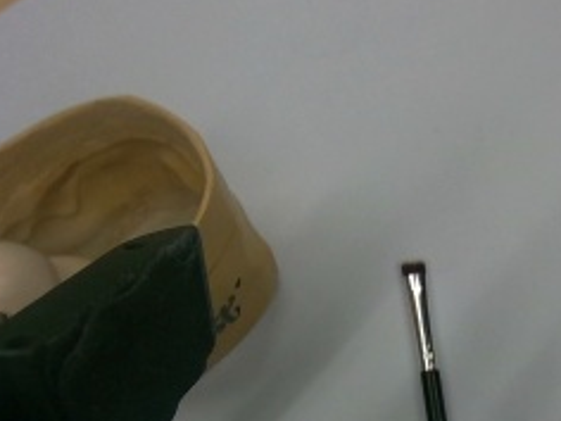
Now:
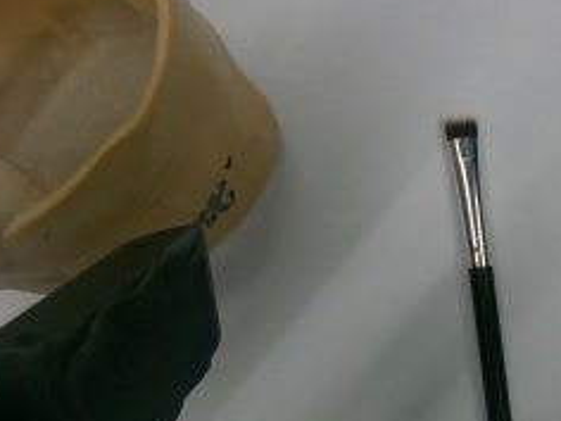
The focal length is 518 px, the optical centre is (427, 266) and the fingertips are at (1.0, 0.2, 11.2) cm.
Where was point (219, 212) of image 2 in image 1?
[227, 322]
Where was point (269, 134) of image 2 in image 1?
[270, 271]
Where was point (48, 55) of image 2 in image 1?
[121, 221]
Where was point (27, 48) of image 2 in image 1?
[109, 215]
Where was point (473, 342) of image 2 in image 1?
out of view
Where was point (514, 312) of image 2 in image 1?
[460, 406]
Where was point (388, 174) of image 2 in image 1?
[358, 303]
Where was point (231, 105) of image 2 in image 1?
[244, 243]
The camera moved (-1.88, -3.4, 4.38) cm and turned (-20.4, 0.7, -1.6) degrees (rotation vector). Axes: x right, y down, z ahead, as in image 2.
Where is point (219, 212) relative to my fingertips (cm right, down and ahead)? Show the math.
In image 1: (227, 322)
Lens distortion: small
With the camera's turn undone = (227, 322) rotated by (20.4, -0.7, 1.6) degrees = (215, 128)
Disparity in y = 128 − 212 = -84 px
Pixels from centre = 128 − 266 = -138 px
Depth = (focal length × move down − pixels from centre × move ahead) ÷ disparity = (518 × (-3.4) − (-138) × 4.38) ÷ (-84) = (-1761.2 − (-604.44)) ÷ (-84) = -1156.76 ÷ (-84) = 13.8 cm
Right of the camera = (x − centre x) × depth ÷ focal length = (219 − 427) × 13.8 ÷ 518 = -5.5 cm
Down from the camera = (y − centre y) × depth ÷ focal length = (212 − 266) × 13.8 ÷ 518 = -1.4 cm
From the fingertips = (right, down, depth) − fingertips = (-5.5, -1.4, 13.8) − (1.0, 0.2, 11.2) = (-6.5, -1.6, 2.6) cm
Between the fingers? no
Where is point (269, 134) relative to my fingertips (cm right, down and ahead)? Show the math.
In image 1: (270, 271)
Lens distortion: small
With the camera's turn undone = (270, 271) rotated by (20.4, -0.7, 1.6) degrees = (255, 74)
Disparity in y = 74 − 134 = -60 px
Pixels from centre = 74 − 266 = -192 px
Depth = (focal length × move down − pixels from centre × move ahead) ÷ disparity = (518 × (-3.4) − (-192) × 4.38) ÷ (-60) = (-1761.2 − (-840.96)) ÷ (-60) = -920.24 ÷ (-60) = 15.3 cm
Right of the camera = (x − centre x) × depth ÷ focal length = (269 − 427) × 15.3 ÷ 518 = -4.7 cm
Down from the camera = (y − centre y) × depth ÷ focal length = (134 − 266) × 15.3 ÷ 518 = -3.9 cm
From the fingertips = (right, down, depth) − fingertips = (-4.7, -3.9, 15.3) − (1.0, 0.2, 11.2) = (-5.7, -4.1, 4.1) cm
Between the fingers? no
